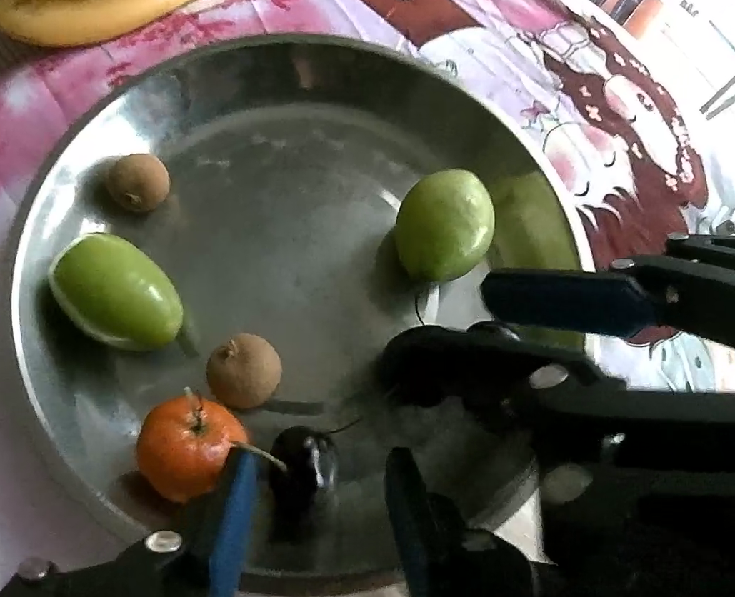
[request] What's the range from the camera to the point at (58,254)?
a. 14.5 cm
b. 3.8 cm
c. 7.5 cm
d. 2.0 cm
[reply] a.
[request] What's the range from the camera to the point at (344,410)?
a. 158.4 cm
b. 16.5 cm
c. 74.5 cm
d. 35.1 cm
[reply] b.
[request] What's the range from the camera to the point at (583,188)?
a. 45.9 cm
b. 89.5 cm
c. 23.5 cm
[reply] c.
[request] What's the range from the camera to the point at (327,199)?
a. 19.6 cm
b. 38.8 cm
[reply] a.
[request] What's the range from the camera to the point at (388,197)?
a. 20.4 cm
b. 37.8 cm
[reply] a.
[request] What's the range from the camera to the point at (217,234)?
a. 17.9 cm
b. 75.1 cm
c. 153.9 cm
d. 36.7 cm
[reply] a.
